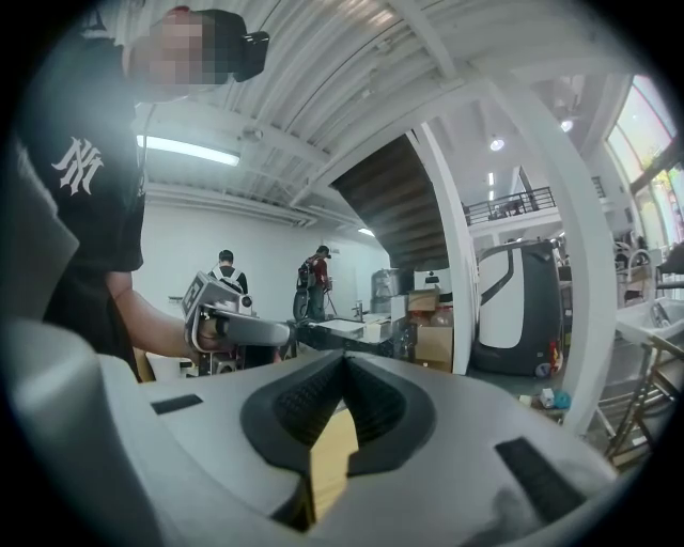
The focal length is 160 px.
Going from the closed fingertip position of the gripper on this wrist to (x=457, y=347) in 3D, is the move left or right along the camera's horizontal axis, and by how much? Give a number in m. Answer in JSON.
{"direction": "right", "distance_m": 0.854}

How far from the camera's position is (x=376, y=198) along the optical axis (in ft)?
7.604

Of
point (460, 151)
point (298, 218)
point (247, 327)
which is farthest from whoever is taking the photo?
point (460, 151)

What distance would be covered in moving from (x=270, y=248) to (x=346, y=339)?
8.579 ft

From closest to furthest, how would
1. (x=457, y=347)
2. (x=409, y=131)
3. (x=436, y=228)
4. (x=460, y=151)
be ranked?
(x=457, y=347) → (x=409, y=131) → (x=436, y=228) → (x=460, y=151)

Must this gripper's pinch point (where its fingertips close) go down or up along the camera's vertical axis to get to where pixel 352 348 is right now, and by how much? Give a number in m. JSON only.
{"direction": "down", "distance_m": 0.353}

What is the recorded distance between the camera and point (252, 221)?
8.917 ft

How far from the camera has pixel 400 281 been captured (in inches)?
88.67

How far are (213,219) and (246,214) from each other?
1.905ft

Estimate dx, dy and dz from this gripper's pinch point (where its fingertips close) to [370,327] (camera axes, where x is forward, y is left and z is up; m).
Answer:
(0.653, -0.144, -0.219)

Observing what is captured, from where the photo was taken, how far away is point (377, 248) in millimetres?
5268

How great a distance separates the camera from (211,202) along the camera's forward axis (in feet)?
6.568

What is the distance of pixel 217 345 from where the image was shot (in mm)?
158

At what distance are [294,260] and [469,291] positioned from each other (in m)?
2.934

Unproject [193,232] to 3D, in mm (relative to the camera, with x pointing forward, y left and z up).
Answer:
(2021, 2370, 629)

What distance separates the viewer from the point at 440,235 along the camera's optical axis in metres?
2.366

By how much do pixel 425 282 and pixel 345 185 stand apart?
1.792m

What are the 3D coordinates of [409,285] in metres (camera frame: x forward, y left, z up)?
(2.303, -1.007, -0.212)

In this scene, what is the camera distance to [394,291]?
2235mm

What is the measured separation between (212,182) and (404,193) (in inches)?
117.34

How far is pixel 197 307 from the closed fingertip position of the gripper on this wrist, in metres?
0.178

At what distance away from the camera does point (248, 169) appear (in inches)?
70.94

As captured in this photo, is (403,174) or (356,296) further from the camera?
(356,296)

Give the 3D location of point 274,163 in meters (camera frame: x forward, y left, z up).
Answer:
(1.927, 0.951, 1.507)

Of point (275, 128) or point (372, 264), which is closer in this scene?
point (275, 128)

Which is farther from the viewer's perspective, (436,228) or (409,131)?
(436,228)

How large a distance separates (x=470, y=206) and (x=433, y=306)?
662.4 centimetres
